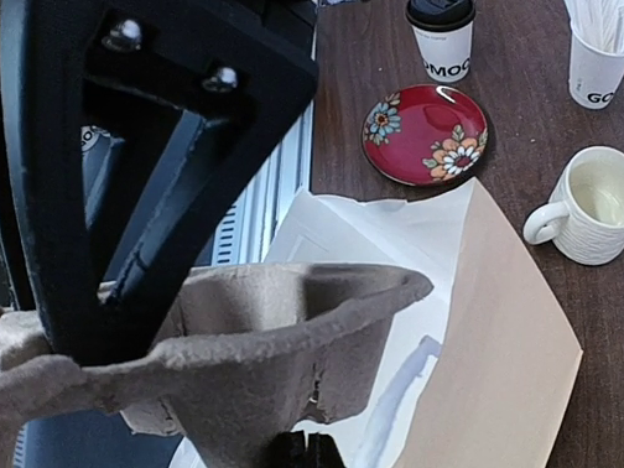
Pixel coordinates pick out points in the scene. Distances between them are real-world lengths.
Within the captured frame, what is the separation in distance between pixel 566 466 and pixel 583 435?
34 millimetres

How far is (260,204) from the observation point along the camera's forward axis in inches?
21.33

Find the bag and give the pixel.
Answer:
(497, 344)

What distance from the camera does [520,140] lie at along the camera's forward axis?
1.531 ft

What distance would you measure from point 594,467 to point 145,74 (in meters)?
0.461

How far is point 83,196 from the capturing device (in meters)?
0.060

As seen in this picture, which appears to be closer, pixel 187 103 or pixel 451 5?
pixel 187 103

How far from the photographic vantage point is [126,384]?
0.061m

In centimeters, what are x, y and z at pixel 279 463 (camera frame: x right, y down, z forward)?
(-0.7, 4.7, 7.7)

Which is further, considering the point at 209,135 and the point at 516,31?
the point at 516,31

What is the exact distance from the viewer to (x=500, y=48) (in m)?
0.533

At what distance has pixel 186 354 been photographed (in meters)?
0.066

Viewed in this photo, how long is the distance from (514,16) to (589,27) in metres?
0.213

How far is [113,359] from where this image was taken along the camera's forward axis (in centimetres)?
7.2

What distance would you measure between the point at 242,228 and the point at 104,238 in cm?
43.4

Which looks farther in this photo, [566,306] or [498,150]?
[498,150]

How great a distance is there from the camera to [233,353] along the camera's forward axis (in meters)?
0.069

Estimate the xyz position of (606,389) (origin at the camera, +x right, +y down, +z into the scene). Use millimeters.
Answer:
(292, 155, 328)

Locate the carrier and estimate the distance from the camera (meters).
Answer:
(261, 369), 0.073 meters
